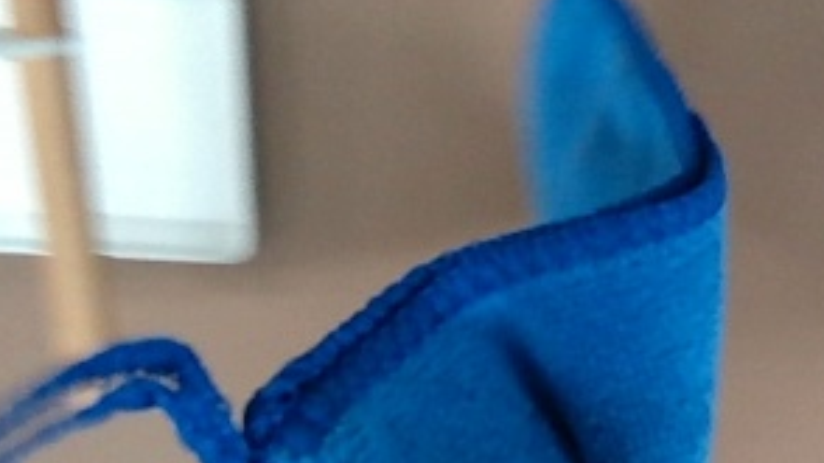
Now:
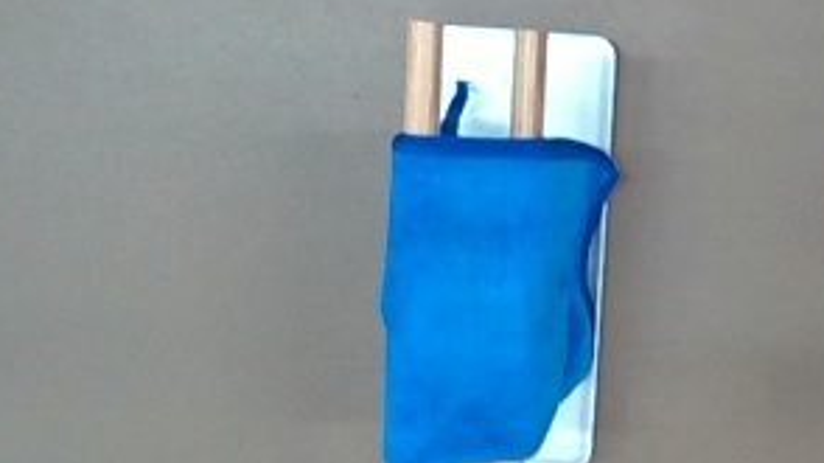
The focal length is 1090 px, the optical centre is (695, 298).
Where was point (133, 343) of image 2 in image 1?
out of view
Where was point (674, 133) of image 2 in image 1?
out of view
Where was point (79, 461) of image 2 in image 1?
out of view
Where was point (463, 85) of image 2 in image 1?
out of view
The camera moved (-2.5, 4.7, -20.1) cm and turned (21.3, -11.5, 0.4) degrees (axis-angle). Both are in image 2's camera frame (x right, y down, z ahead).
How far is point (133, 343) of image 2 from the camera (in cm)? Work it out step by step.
In image 1: out of view, so can't triangulate
Estimated depth ≈ 61.9 cm
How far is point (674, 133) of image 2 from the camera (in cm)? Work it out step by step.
In image 1: out of view, so can't triangulate
Estimated depth ≈ 59.5 cm
